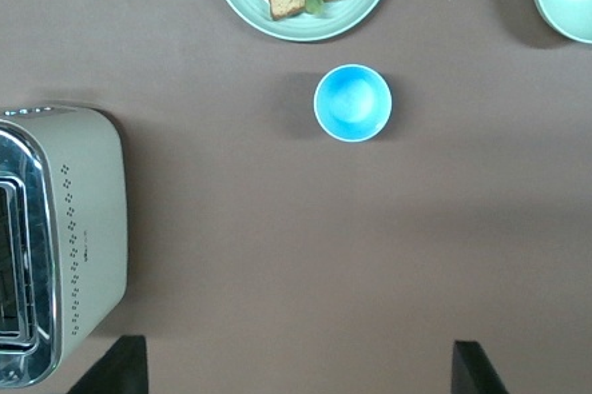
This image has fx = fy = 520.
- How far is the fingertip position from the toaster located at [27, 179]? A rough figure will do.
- 37cm
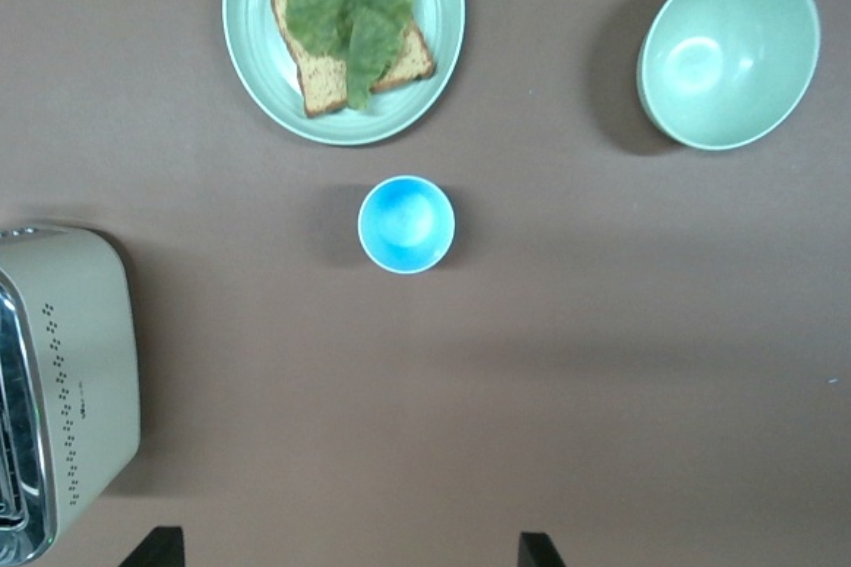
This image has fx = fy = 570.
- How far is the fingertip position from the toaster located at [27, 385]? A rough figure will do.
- 34cm
